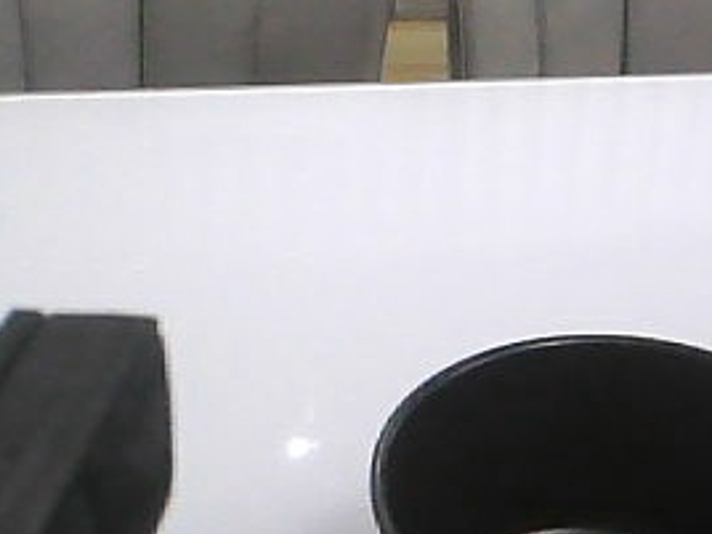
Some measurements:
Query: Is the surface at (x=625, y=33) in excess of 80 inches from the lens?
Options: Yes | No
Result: No
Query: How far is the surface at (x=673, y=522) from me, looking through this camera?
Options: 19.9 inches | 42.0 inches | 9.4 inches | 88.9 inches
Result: 19.9 inches
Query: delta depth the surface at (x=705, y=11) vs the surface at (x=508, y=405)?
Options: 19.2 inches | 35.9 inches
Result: 35.9 inches
